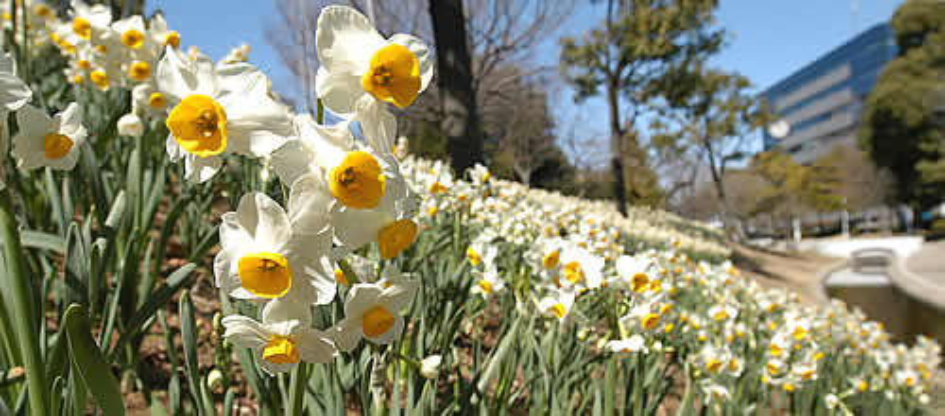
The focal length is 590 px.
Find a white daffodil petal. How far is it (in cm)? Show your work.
Position in the image: (310, 205)
Endpoints: (309, 233), (312, 173)
Size in the image = √((312 − 309)² + (233 − 173)²) = 60 px
Real size ≈ 1.8 cm
Depth = focal length × real size / size in the image = 590 × 1.8 / 60 = 17.7 cm
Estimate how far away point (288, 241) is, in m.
0.170
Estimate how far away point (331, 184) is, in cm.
16.9
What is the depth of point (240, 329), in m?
0.176
